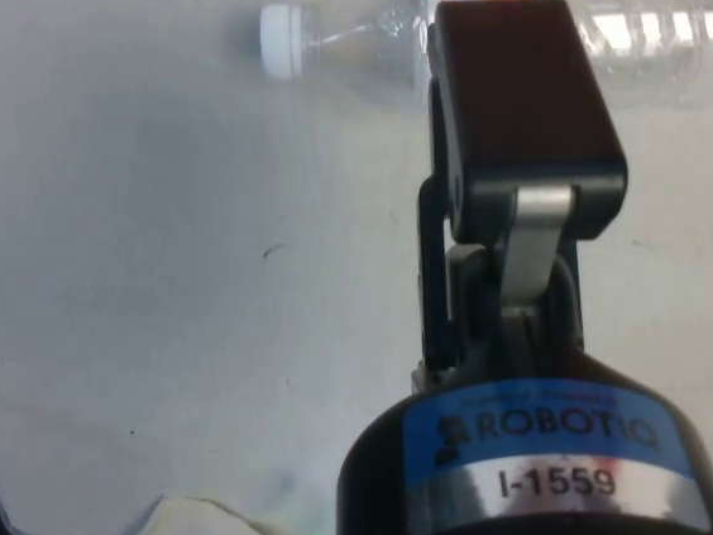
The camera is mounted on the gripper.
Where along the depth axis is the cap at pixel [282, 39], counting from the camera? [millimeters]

339 mm

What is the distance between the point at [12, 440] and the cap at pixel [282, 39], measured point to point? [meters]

0.409 m

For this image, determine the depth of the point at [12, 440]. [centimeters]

58.8 cm

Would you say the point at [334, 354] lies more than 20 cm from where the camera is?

Yes

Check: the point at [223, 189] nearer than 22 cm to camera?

No

